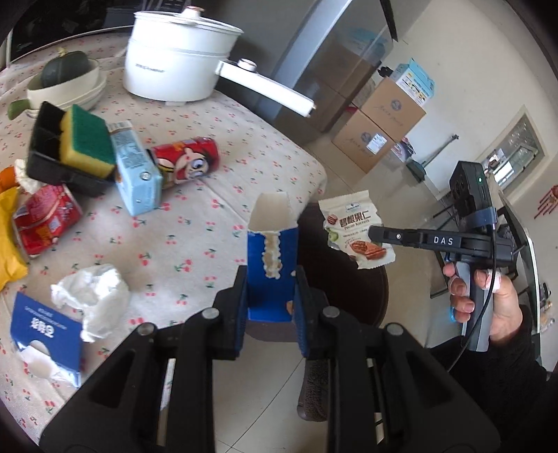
> If you measured straight from point x=123, y=334 to the light-blue carton located at x=138, y=174 with a ruler, what would you get? Measure in mm. A rough figure will do.
150 mm.
> Is a red cartoon can visible? Answer yes or no.
Yes.
> Farther one, point x=209, y=200 or point x=329, y=150?
Point x=329, y=150.
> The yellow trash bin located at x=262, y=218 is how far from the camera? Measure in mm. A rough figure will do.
The camera can't see the yellow trash bin from here.
> Point to a white pot, then give the depth in mm.
x=178, y=59, 263 mm
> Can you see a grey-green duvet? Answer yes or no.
No.
